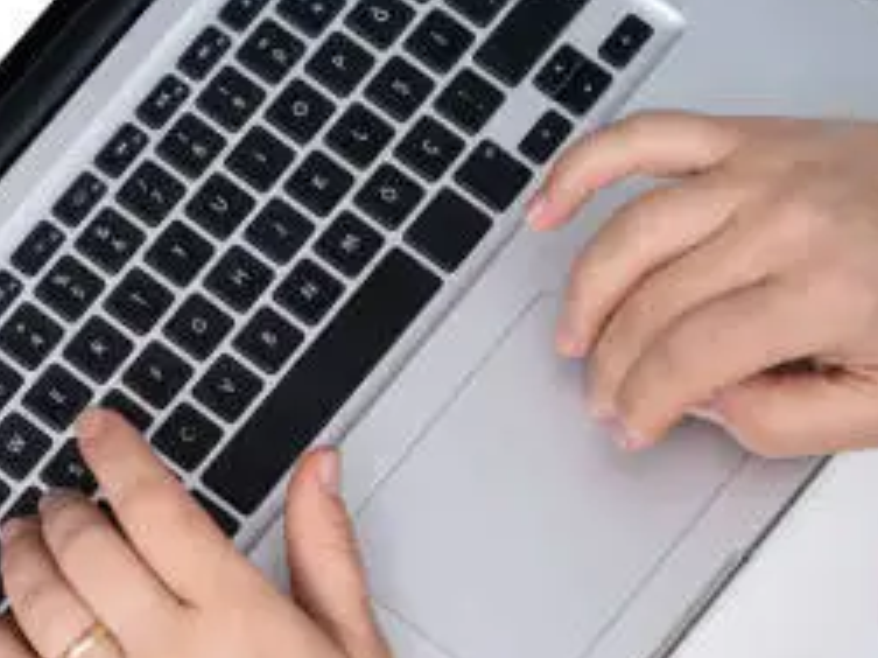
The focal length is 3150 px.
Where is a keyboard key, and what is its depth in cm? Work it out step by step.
Pixel: (320, 383)
Edge pixels: (222, 498), (421, 267)
Size in pixels = √((421 - 222)² + (498 - 267)²) = 305 px
Actual size ≈ 9.5 cm
Distance from the camera = focal length × actual size / size in pixels = 3150 × 9.5 / 305 = 98.1 cm
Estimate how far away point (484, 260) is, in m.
0.982
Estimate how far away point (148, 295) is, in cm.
99.1
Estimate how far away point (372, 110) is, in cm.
99.4
